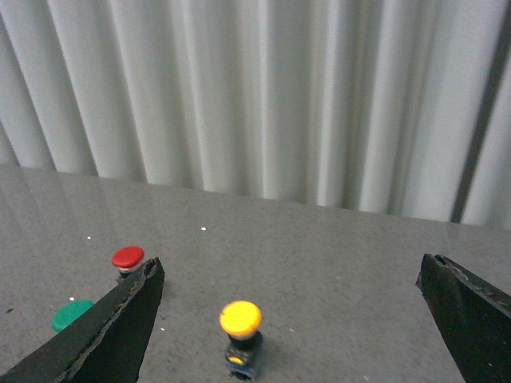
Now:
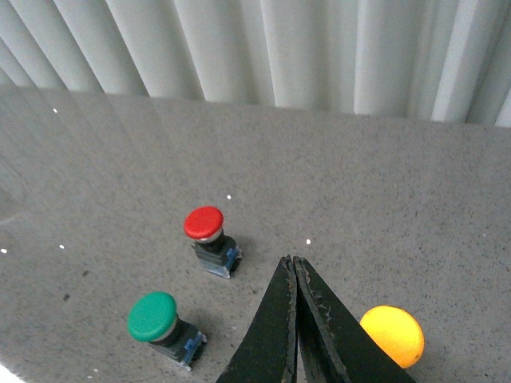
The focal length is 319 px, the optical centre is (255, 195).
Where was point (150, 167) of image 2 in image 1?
[89, 229]
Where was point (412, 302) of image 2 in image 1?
[281, 321]
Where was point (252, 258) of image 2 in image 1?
[166, 295]
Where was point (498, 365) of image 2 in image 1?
[331, 357]
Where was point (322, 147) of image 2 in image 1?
[235, 219]
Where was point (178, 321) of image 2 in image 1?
hidden
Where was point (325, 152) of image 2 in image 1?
[236, 223]
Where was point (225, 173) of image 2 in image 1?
[154, 235]
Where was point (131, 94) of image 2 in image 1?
[82, 174]
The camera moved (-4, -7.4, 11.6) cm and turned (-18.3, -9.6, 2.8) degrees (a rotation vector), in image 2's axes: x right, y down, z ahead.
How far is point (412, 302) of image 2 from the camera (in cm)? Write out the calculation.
In image 1: (281, 321)
Lens distortion: small
With the camera's turn undone = (281, 321) rotated by (18.3, 9.6, -2.8) degrees = (336, 212)
Parallax in y = 212 - 302 = -90 px
Pixels from centre = 212 - 195 = 17 px
Depth = (focal length · move down - pixels from centre · move ahead) / parallax = (319 · (-7.4) - 17 · 11.6) / (-90) = (-2360.6 - 197.2) / (-90) = -2557.8 / (-90) = 28.4 cm
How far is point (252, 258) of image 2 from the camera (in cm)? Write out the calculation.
In image 1: (166, 295)
Lens distortion: small
With the camera's turn undone = (166, 295) rotated by (18.3, 9.6, -2.8) degrees = (227, 191)
Parallax in y = 191 - 258 = -67 px
Pixels from centre = 191 - 195 = -4 px
Depth = (focal length · move down - pixels from centre · move ahead) / parallax = (319 · (-7.4) - (-4) · 11.6) / (-67) = (-2360.6 - (-46.4)) / (-67) = -2314.2 / (-67) = 34.5 cm
